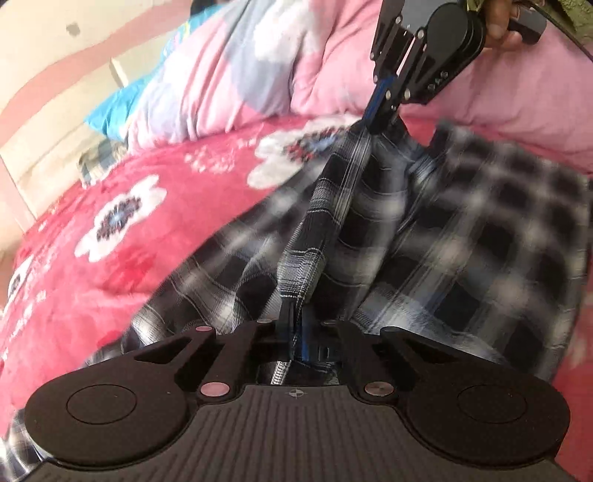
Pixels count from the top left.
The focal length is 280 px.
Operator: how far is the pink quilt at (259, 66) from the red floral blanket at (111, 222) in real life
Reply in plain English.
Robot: That's roughly 39.8 centimeters.
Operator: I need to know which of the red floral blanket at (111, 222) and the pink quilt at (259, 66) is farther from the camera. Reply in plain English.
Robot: It's the red floral blanket.
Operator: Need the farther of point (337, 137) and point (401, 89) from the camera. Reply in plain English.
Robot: Point (337, 137) is the more distant one.
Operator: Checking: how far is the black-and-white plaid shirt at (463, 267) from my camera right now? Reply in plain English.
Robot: Looks like 16.5 centimeters.
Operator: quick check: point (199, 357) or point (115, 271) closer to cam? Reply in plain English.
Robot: The nearer one is point (199, 357).
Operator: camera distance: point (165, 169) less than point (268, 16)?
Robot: No
